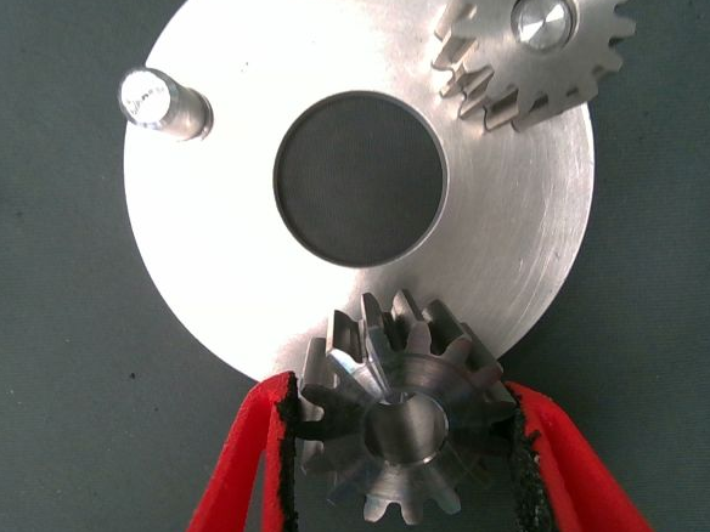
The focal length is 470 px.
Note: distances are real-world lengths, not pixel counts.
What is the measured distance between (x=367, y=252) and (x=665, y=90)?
9.9 centimetres

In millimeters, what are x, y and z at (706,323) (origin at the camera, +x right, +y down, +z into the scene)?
(112, 18, 149)

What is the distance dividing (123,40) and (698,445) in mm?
220

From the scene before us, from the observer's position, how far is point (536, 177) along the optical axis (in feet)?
0.43

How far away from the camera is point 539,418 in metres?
0.08

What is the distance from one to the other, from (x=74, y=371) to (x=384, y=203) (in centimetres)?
11.1

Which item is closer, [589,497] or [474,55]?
[589,497]

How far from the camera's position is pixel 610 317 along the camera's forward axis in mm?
148

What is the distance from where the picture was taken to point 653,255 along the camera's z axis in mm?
145

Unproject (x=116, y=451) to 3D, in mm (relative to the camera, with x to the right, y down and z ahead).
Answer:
(-79, 61, 152)

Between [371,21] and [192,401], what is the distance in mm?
124

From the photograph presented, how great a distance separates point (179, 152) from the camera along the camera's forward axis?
5.13 inches

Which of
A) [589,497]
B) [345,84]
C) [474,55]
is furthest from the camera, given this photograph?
[345,84]

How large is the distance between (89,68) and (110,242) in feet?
0.16

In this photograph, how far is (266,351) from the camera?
140 millimetres

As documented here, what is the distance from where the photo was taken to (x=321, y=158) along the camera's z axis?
136mm

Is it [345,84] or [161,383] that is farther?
[161,383]

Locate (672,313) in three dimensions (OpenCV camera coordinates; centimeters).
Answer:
(10.1, 1.5, 14.8)

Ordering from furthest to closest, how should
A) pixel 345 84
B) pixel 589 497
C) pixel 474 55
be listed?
pixel 345 84 → pixel 474 55 → pixel 589 497

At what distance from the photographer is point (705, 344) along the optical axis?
15.0 cm

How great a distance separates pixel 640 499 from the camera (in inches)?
6.21

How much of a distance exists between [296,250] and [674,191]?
115 mm

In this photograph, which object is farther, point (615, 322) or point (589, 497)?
point (615, 322)
